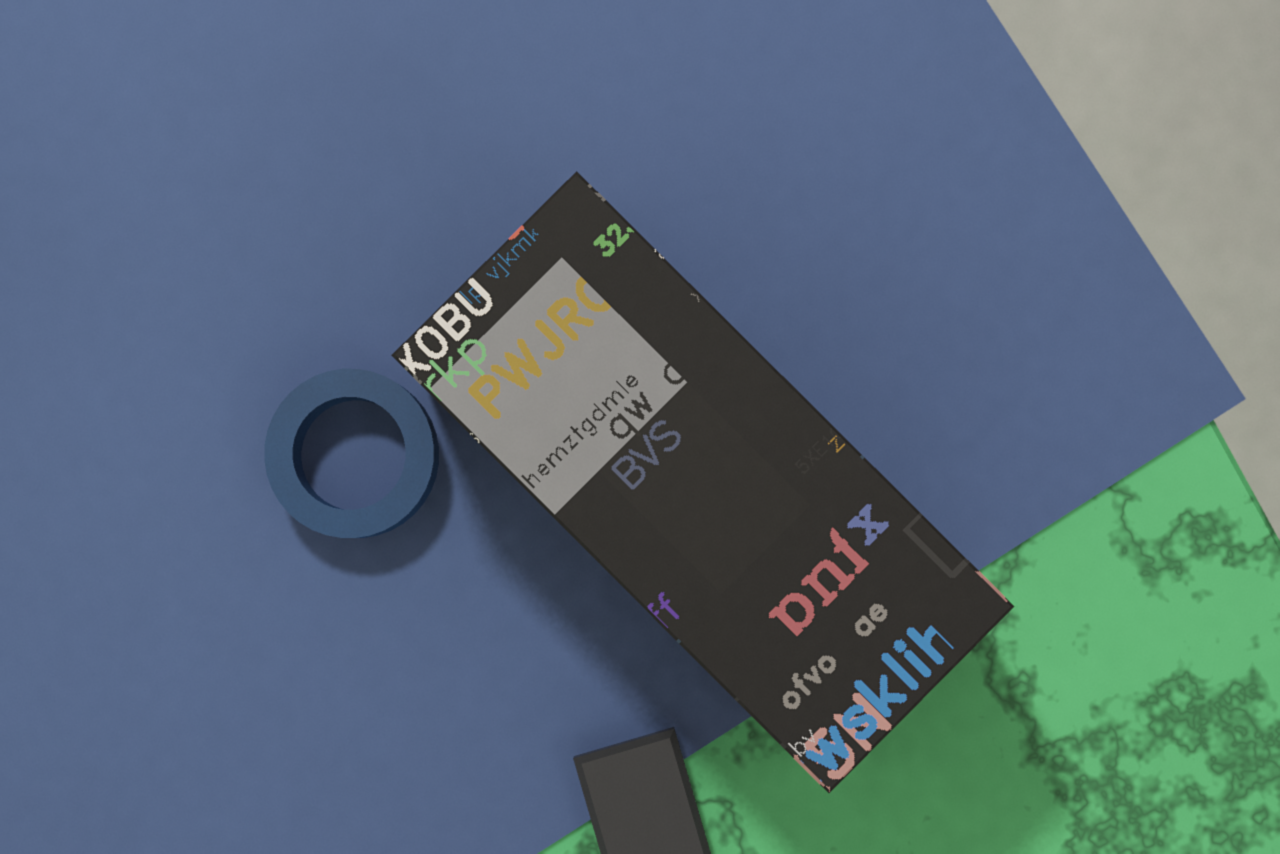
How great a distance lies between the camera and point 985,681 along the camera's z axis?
2.390 feet

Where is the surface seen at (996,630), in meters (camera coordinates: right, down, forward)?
(0.103, 0.059, 0.729)

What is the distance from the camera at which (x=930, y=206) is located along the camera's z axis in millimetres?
733

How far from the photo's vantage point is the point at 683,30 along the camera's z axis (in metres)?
0.736

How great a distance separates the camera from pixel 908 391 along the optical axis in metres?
0.731

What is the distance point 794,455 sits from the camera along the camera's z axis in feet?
2.092

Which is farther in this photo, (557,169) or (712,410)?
(557,169)

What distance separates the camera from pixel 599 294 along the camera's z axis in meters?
0.640

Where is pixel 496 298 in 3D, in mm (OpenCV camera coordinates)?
(-36, -33, 640)

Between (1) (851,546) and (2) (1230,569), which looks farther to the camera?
(2) (1230,569)

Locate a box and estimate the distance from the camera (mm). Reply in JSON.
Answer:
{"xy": [703, 481], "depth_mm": 637}

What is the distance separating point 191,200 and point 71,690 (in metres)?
0.146

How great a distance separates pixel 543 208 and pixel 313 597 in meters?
0.154

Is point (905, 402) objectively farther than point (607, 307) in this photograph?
Yes

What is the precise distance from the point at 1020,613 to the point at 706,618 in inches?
5.21

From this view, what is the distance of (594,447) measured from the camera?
2.093ft

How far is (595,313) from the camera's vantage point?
0.639 m

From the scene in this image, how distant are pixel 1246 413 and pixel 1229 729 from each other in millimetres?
633
